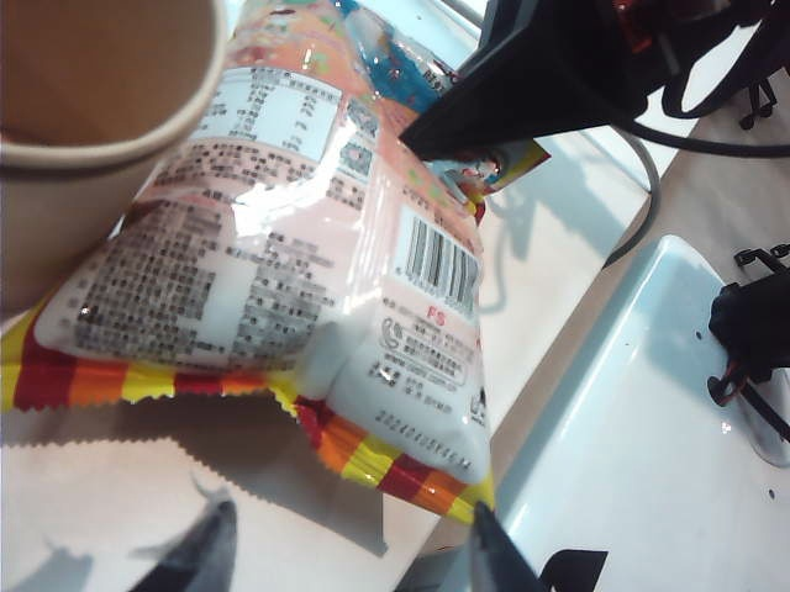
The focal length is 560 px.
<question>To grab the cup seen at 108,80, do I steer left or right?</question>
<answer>The side of the gripper that the cup seen at 108,80 is on is the left.</answer>
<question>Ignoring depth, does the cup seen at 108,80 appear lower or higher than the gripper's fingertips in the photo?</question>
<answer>In the photo, the cup seen at 108,80 appears higher than the gripper's fingertips.</answer>
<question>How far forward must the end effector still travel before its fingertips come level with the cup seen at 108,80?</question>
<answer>Ignoring sideways offset, the cup seen at 108,80 is ahead of the fingertips along the approach axis by 8.5 cm.</answer>
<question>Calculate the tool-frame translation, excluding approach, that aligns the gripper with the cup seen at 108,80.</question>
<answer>The sideways and vertical offset from the gripper's axis to the cup seen at 108,80 is 6.7 cm left and 5.8 cm up.</answer>
